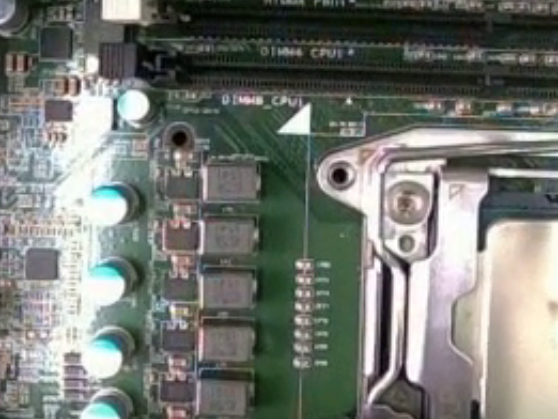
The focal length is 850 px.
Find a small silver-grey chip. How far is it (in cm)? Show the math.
Location: (225, 289)
Opposite edges: (199, 290), (255, 290)
Apparent span = 255 - 199 = 56 px
Real span ≈ 1.1 cm
Distance = focal length * real span / apparent span = 850 * 1.1 / 56 = 16.7 cm
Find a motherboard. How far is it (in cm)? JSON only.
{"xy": [556, 176], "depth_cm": 16.5}
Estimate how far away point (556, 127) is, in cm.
16.7
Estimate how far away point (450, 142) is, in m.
0.167
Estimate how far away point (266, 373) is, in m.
0.169
